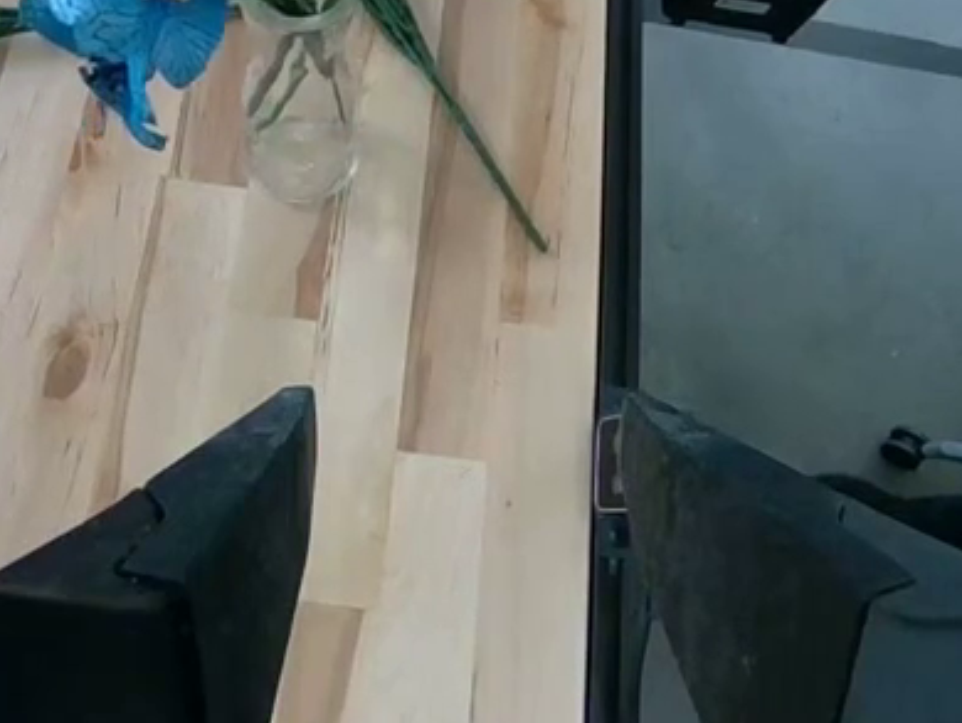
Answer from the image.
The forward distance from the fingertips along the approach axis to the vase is 32.5 centimetres.
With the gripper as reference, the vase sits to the left.
